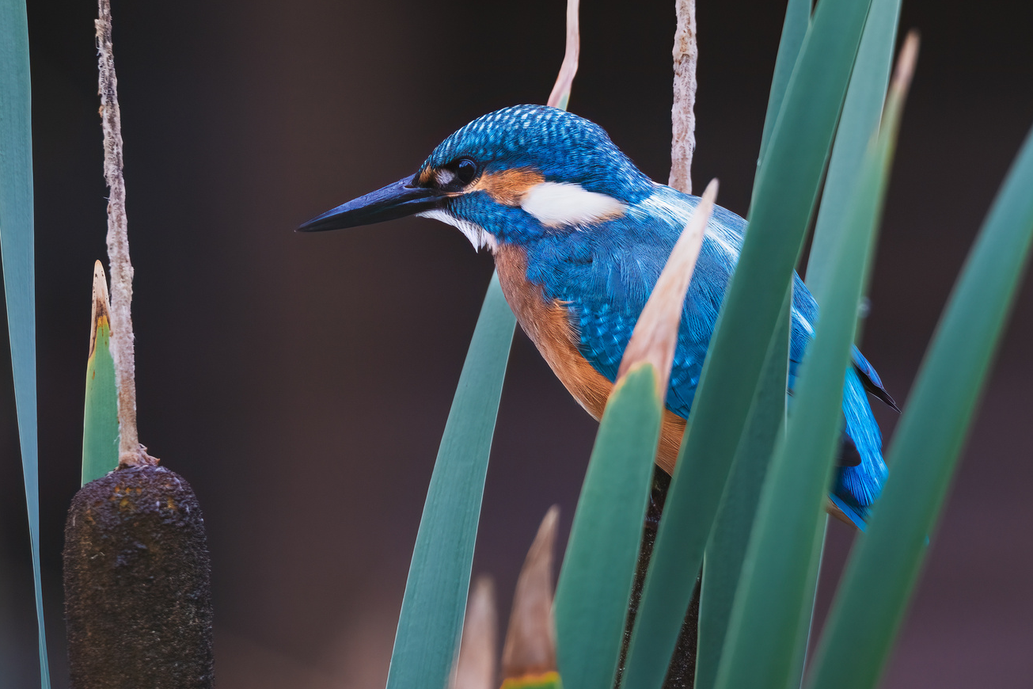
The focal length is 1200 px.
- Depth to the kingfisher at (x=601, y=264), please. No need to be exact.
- About 0.27 meters.
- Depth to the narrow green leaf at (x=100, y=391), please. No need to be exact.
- About 0.24 meters.
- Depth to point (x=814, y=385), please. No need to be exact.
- About 0.17 meters.
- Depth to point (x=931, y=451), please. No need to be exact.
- About 0.16 meters.
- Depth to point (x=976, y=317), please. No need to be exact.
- About 0.16 meters.
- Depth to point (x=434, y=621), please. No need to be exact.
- About 0.24 meters.
